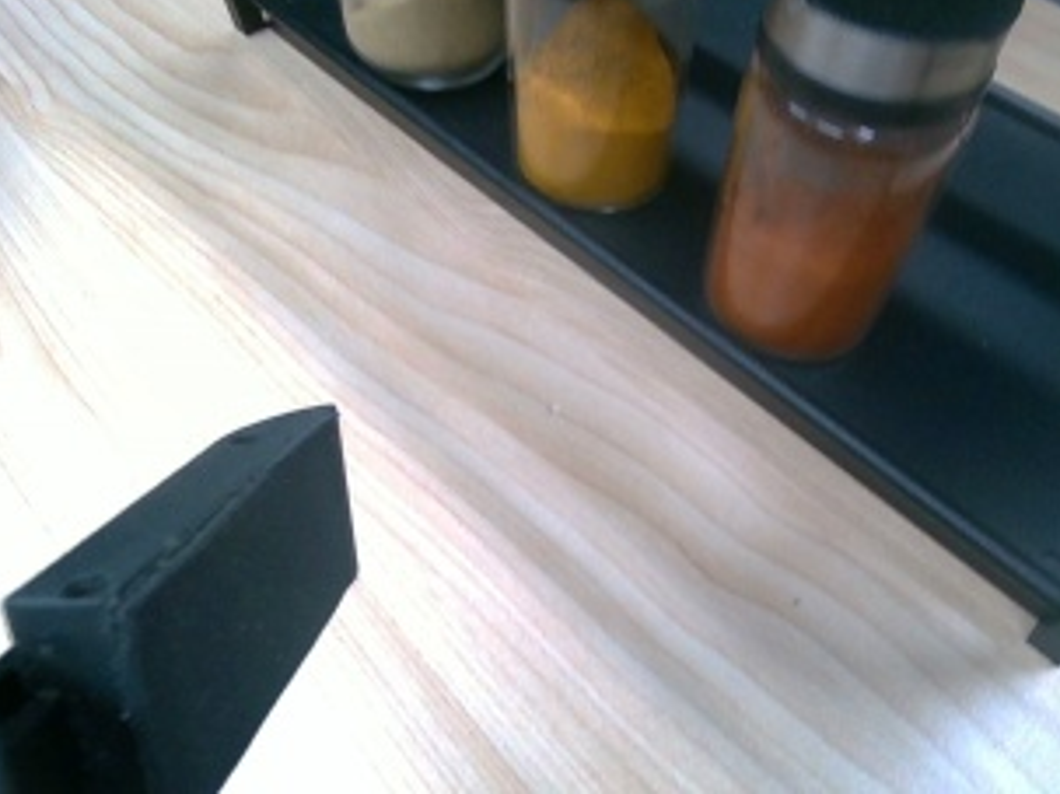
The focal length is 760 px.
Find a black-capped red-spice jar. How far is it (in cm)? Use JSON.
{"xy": [841, 166], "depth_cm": 18.8}
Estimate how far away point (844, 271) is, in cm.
21.4
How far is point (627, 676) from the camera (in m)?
0.195
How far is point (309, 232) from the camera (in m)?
0.276
